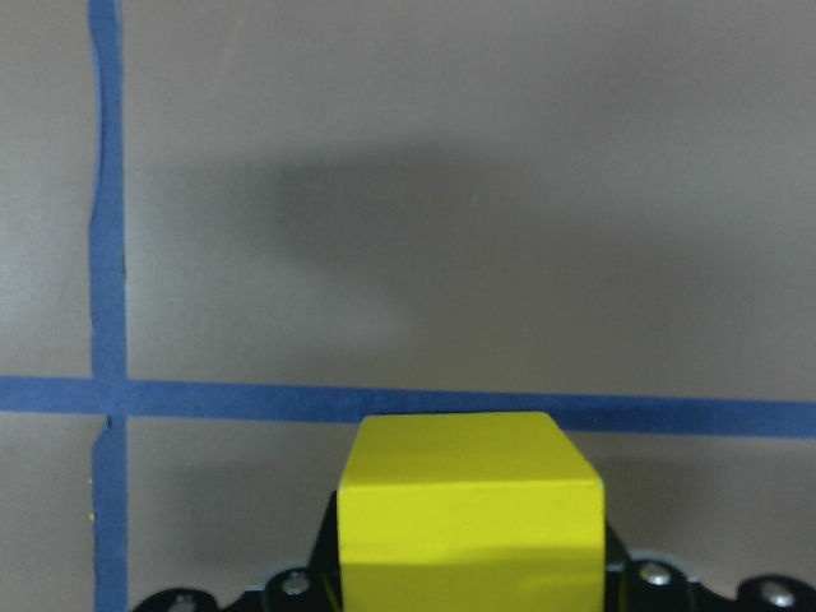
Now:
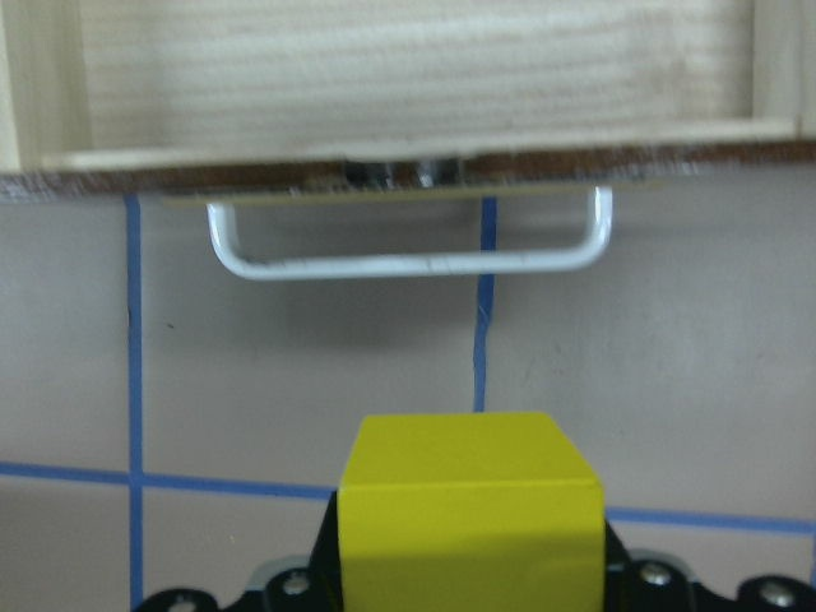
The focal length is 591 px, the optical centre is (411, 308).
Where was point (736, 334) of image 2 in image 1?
out of view
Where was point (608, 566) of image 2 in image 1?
on the gripper
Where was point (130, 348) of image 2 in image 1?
out of view
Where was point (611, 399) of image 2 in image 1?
[456, 119]
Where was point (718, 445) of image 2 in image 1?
[733, 230]
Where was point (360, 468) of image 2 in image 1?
moved
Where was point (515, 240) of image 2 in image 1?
out of view
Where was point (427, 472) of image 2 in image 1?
moved
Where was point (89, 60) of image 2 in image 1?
out of view
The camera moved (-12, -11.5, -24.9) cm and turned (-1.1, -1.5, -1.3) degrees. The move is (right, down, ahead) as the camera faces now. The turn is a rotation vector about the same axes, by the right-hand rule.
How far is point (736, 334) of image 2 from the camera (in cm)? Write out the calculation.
Same point in image 1: out of view, so can't triangulate
Depth by eye ~ 39.4 cm
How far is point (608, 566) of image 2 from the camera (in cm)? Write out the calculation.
Same point in image 1: it moves with the camera, so can't triangulate
Depth by eye ~ 12.1 cm
